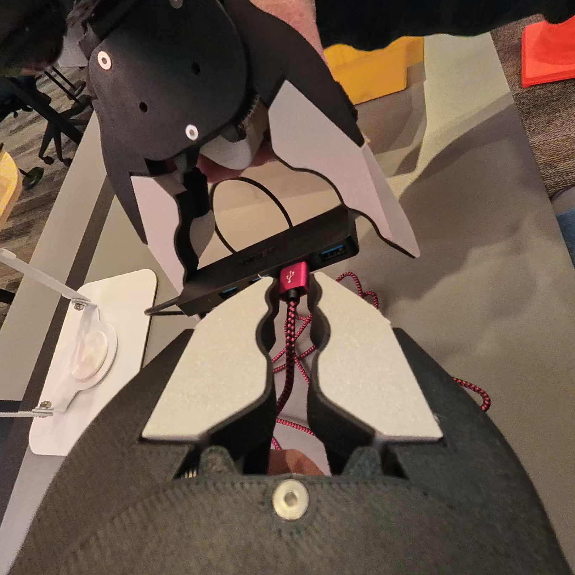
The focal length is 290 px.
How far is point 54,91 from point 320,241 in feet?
15.582

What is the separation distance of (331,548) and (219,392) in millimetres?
41

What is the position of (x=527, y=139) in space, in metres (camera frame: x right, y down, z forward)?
(0.215, -0.131, 0.258)

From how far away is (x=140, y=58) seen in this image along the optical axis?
122 millimetres

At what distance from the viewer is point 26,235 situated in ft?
7.419

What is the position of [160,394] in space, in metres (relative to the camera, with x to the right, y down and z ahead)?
(-0.032, 0.027, 0.071)

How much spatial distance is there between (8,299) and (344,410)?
7.312 feet

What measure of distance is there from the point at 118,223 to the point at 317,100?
1.494 feet

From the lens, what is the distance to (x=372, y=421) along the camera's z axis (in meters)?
0.063

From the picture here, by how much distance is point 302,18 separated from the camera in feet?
0.449

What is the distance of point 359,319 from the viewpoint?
96 millimetres

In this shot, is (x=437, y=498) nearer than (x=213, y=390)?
Yes

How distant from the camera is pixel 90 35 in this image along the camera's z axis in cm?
12.5

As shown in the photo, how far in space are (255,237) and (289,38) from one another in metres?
0.235

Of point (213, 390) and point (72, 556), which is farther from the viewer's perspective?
point (213, 390)

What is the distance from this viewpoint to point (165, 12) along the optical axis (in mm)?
113

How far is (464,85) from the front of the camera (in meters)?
0.309

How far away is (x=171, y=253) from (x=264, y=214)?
19.4cm

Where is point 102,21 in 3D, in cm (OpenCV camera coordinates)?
(-7.2, -10.3, 11.8)
